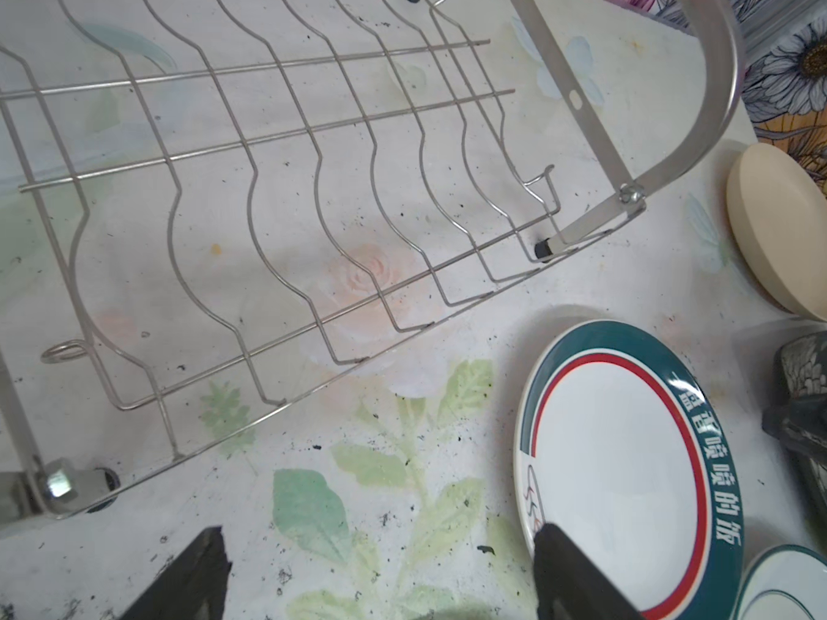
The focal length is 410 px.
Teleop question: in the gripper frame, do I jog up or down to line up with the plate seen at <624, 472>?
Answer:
Shift down.
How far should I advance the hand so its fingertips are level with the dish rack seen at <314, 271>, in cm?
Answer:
About 16.5 cm along the axis.
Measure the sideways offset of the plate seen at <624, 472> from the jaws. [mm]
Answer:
Maybe 175 mm to the right.
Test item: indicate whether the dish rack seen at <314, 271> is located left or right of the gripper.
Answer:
I'm going with left.
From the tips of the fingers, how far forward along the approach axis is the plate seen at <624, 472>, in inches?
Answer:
Estimated 6.1 in.
